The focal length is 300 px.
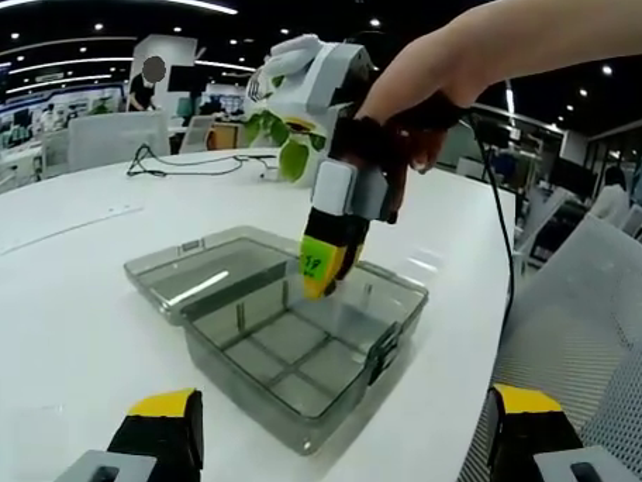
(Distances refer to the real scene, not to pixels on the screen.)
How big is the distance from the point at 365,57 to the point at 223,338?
0.228 m

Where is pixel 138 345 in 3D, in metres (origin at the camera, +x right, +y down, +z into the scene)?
(-0.143, 0.078, 0.188)

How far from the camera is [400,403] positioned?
175mm

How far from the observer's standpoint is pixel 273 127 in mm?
650

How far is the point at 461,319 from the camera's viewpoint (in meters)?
0.276

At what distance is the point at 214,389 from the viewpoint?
0.168 metres

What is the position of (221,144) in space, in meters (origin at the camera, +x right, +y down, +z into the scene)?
(-1.460, -1.420, 4.024)

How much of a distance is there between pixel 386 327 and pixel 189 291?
0.172 meters

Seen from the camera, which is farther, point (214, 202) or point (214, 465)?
point (214, 202)

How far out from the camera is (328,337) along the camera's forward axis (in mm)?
232

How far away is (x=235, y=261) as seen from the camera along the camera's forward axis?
11.21 inches

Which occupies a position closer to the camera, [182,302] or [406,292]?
[182,302]

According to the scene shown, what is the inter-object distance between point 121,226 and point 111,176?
1.426 feet

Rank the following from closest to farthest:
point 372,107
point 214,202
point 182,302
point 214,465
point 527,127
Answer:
point 214,465, point 372,107, point 182,302, point 214,202, point 527,127

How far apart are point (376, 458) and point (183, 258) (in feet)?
0.802

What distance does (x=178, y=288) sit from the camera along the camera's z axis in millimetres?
225

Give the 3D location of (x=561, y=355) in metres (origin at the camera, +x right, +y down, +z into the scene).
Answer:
(0.201, 0.094, 0.175)

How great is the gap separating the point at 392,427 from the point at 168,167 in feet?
2.991

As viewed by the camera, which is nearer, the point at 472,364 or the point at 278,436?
the point at 278,436

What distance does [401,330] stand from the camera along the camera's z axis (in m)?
0.186

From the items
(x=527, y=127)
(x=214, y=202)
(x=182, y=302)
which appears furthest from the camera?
(x=527, y=127)

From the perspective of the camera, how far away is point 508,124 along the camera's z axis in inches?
173.64

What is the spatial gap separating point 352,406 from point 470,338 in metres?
0.152
